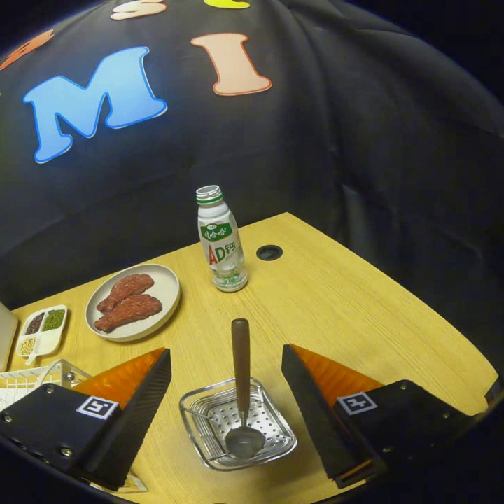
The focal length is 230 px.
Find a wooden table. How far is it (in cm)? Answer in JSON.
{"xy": [368, 322], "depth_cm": 26.9}
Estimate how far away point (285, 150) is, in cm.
54.6
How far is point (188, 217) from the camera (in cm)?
56.5
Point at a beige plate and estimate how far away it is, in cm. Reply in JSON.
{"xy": [164, 290], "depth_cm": 40.6}
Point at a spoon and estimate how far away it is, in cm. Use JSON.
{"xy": [241, 392], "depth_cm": 14.4}
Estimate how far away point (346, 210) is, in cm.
66.7
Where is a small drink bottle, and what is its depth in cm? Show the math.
Location: (221, 239)
Endpoints: (201, 243), (239, 234)
Size in the image = sqrt((239 - 201)^2 + (243 - 234)^2) = 39 px
Actual size ≈ 5.6 cm
Distance = focal length * actual size / size in the image = 230 * 5.6 / 39 = 33.0 cm
